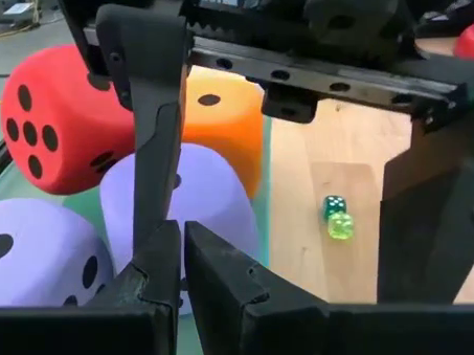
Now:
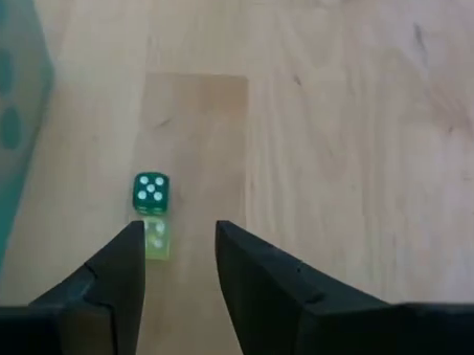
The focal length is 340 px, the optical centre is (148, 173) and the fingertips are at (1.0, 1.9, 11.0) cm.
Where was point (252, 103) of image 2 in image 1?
[376, 175]
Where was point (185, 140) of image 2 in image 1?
[342, 190]
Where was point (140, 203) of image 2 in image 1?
[331, 208]
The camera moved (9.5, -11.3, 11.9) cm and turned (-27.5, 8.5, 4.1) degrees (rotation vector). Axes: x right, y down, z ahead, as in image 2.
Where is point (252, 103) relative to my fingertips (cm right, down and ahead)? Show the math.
Same point in image 1: (376, 175)
Lens distortion: small
With the camera's turn undone = (376, 175) rotated by (27.5, -8.5, -4.1) degrees = (326, -10)
Parallax in y = -10 - 103 = -113 px
Pixels from centre = -10 - 173 = -183 px
Depth = (focal length * move down - pixels from centre * move ahead) / parallax = (340 * (-11.3) - (-183) * 11.9) / (-113) = (-3842 - (-2177.7)) / (-113) = -1664.3 / (-113) = 14.7 cm
Right of the camera = (x - centre x) * depth / focal length = (252 - 148) * 14.7 / 340 = 4.5 cm
Down from the camera = (y - centre y) * depth / focal length = (103 - 173) * 14.7 / 340 = -3.0 cm
From the fingertips = (right, down, depth) - fingertips = (4.5, -3.0, 14.7) - (1.0, 1.9, 11.0) = (3.5, -4.9, 3.7) cm
Between the fingers? no
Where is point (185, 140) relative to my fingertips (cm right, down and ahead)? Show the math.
Same point in image 1: (342, 190)
Lens distortion: small
With the camera's turn undone = (342, 190) rotated by (27.5, -8.5, -4.1) degrees = (290, 9)
Parallax in y = 9 - 140 = -131 px
Pixels from centre = 9 - 173 = -164 px
Depth = (focal length * move down - pixels from centre * move ahead) / parallax = (340 * (-11.3) - (-164) * 11.9) / (-131) = (-3842 - (-1951.6)) / (-131) = -1890.4 / (-131) = 14.4 cm
Right of the camera = (x - centre x) * depth / focal length = (185 - 148) * 14.4 / 340 = 1.6 cm
Down from the camera = (y - centre y) * depth / focal length = (140 - 173) * 14.4 / 340 = -1.4 cm
From the fingertips = (right, down, depth) - fingertips = (1.6, -1.4, 14.4) - (1.0, 1.9, 11.0) = (0.6, -3.3, 3.4) cm
Between the fingers? no
